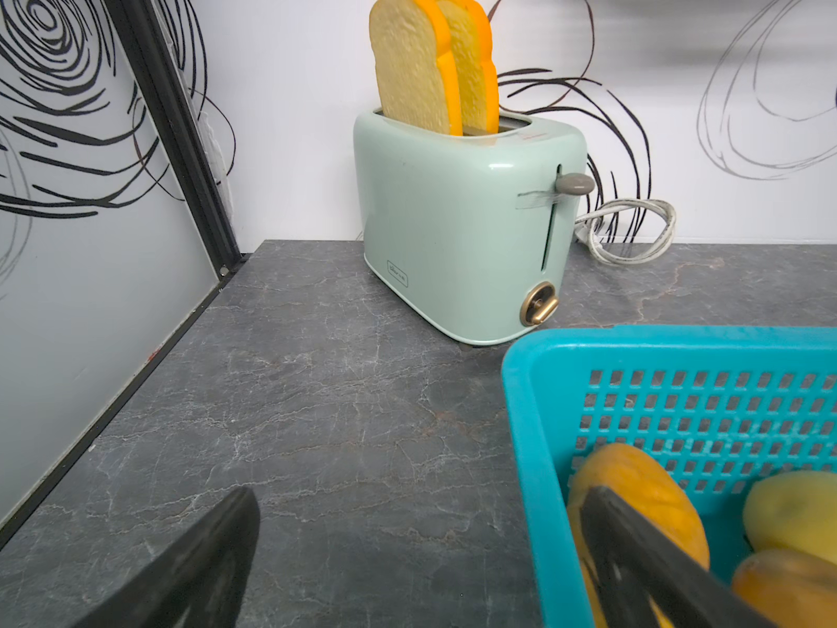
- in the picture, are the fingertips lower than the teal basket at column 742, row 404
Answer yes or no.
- Yes.
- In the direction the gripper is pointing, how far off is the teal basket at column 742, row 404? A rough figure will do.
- Approximately 8 centimetres.
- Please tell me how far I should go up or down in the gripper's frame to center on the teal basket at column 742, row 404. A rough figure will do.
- 3 centimetres down.
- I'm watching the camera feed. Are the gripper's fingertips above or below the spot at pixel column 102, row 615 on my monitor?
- Above.
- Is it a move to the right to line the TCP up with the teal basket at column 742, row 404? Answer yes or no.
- yes
